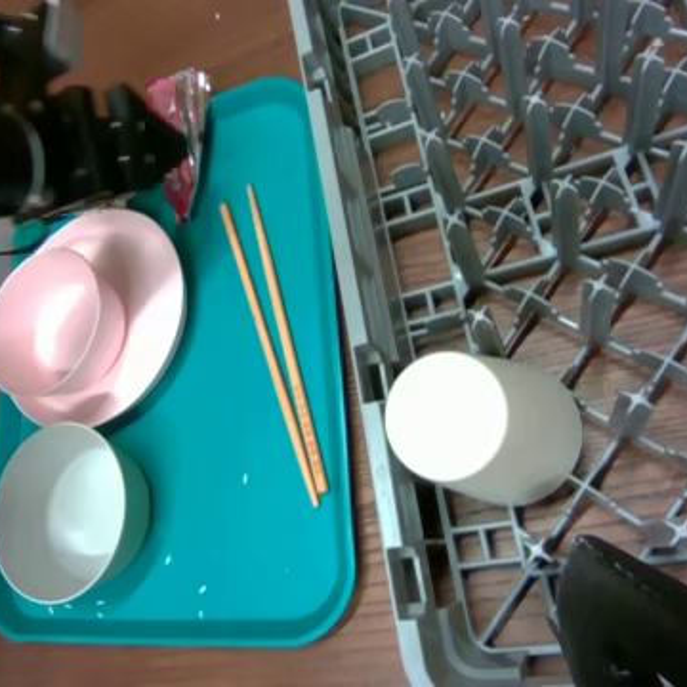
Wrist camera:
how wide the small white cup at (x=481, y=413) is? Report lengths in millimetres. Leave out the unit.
60
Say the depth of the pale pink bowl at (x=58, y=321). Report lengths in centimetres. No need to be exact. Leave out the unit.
50
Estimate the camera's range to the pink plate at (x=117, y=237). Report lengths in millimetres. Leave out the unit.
504
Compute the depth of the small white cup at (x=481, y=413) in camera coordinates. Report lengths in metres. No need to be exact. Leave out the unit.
0.26
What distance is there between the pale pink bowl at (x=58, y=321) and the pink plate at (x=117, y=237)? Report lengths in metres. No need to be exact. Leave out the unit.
0.08
